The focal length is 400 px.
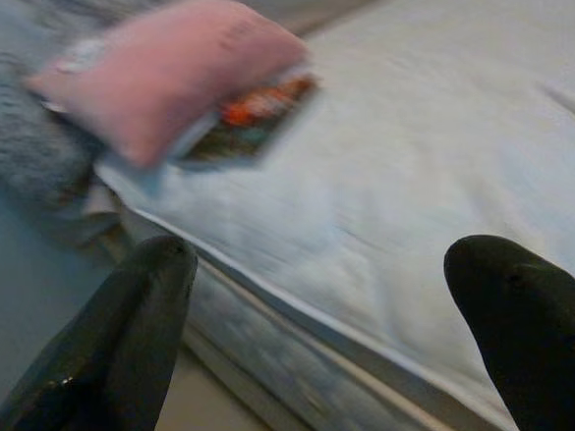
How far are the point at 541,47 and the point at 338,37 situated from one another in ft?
1.335

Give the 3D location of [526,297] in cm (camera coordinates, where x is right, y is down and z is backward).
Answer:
(4.4, 1.5, -7.3)

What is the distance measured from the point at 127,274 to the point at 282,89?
0.559 meters

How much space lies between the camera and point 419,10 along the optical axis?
0.838 meters

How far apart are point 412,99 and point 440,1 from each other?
1.700ft

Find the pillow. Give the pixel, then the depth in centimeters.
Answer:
(166, 80), 57.8 centimeters

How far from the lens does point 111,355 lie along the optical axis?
2.40 inches

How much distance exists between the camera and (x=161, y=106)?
0.571m

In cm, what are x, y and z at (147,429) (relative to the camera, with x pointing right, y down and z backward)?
(-2.5, 3.9, -7.2)

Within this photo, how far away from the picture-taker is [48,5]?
68.1 cm

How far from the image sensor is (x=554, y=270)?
76mm

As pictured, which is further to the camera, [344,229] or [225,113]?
[225,113]

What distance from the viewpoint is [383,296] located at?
0.947 feet

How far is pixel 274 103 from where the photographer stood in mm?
573

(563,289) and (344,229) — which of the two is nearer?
(563,289)

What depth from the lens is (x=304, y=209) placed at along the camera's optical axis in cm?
37.9

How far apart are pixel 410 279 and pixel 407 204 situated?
0.234 ft
